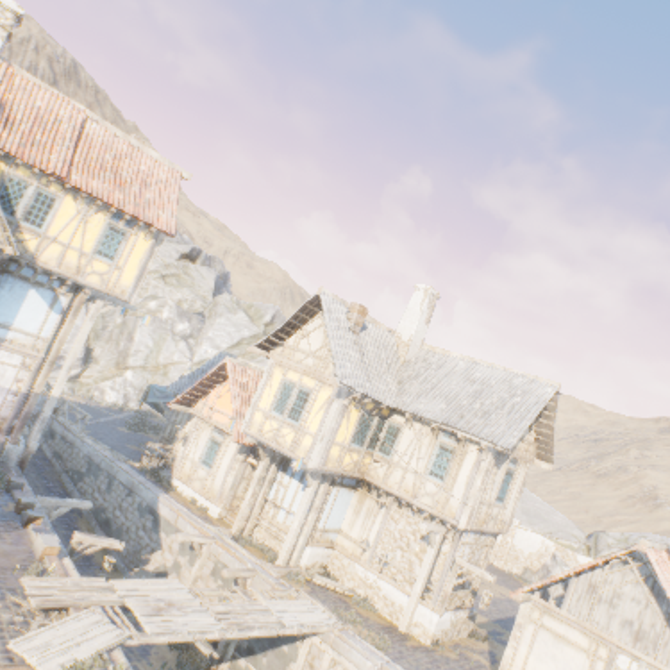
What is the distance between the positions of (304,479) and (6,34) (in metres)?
18.8

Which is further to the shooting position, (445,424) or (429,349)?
(429,349)

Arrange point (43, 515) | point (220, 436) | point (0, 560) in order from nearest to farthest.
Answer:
1. point (0, 560)
2. point (43, 515)
3. point (220, 436)

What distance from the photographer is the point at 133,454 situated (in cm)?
3021

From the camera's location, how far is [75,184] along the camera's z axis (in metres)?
20.6

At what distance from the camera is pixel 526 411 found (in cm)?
1982

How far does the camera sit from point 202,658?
65.0ft

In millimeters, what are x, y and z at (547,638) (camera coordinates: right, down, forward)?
(6505, 9246, 16751)

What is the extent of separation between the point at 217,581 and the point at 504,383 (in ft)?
41.7

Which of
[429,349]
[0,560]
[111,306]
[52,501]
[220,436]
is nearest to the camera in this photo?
[0,560]

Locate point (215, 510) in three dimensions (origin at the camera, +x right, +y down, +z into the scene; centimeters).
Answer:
(-487, 737, 2465)

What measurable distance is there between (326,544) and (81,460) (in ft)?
43.8

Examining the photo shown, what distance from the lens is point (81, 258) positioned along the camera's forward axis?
21.5m

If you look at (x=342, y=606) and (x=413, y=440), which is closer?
(x=342, y=606)

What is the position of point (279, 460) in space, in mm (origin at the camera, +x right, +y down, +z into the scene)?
(-2087, 5035, 23242)

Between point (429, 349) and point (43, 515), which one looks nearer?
point (43, 515)

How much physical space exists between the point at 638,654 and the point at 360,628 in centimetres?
830

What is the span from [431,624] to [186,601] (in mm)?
8480

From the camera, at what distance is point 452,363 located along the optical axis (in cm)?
2328

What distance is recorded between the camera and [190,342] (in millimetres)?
56367

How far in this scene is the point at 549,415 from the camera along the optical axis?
69.7ft

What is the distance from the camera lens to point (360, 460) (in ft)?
71.2

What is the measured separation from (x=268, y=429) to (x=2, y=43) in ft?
52.5
